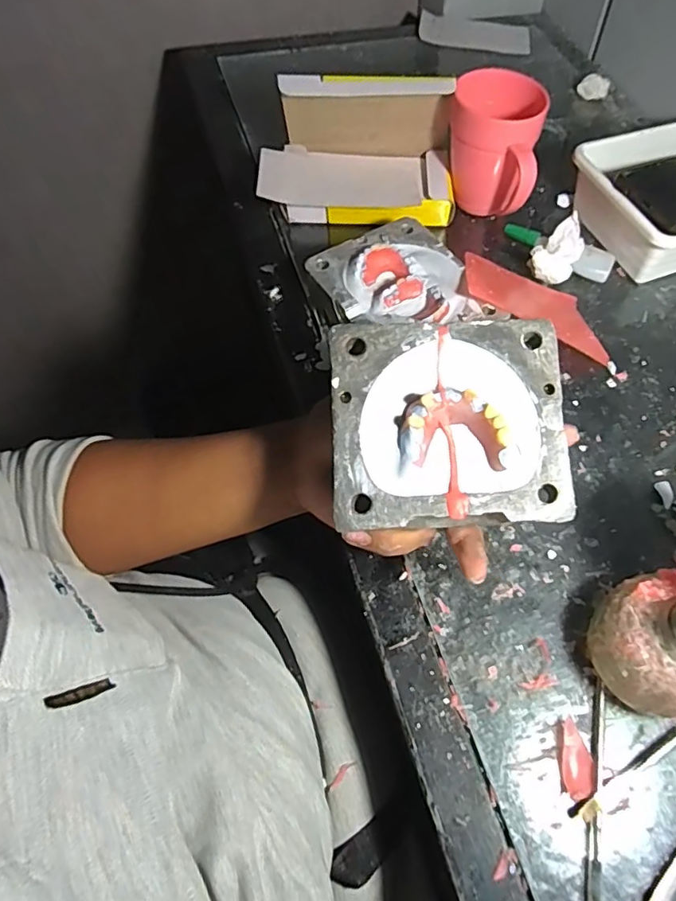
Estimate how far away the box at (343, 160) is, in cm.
49.0
